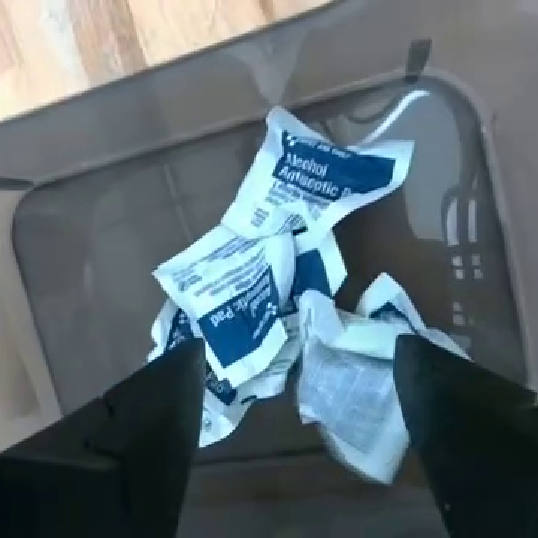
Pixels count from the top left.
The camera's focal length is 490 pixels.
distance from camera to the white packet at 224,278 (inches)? The distance between the lens and the white packet at 224,278 is 6.3 in.
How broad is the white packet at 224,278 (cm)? The span of the white packet at 224,278 from edge to edge is 3.7 cm.
